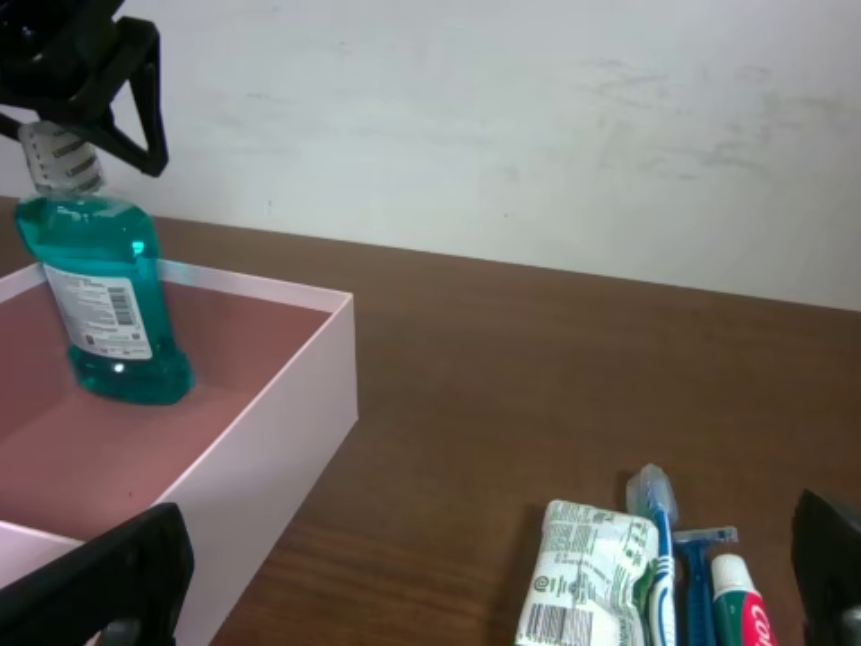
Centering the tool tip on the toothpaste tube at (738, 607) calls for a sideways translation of 11.8 centimetres right.
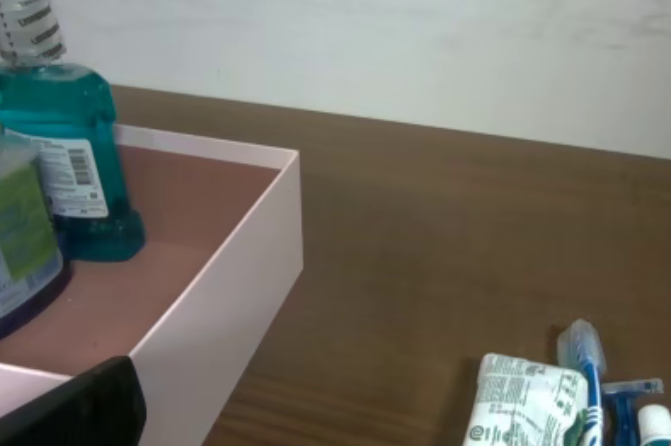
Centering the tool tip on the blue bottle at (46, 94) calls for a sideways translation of 20.6 centimetres left.
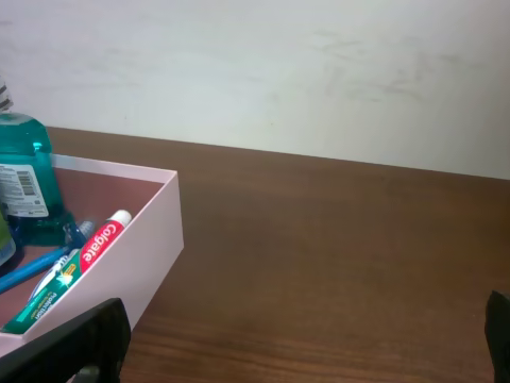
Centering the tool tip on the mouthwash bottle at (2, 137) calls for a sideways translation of 24.9 centimetres left.
